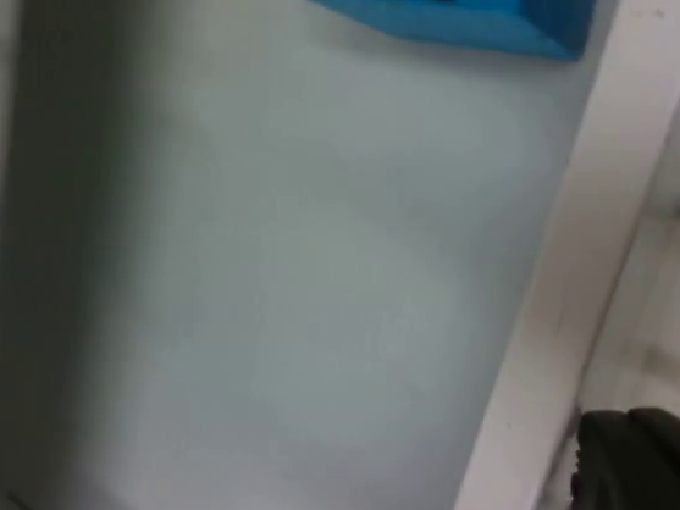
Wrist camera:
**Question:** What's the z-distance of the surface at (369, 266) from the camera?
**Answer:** roughly 23 centimeters

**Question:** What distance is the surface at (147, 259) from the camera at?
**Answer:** roughly 25 centimeters

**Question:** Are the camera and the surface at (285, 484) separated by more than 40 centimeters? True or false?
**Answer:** false

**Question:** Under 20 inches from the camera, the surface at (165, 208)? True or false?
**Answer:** true

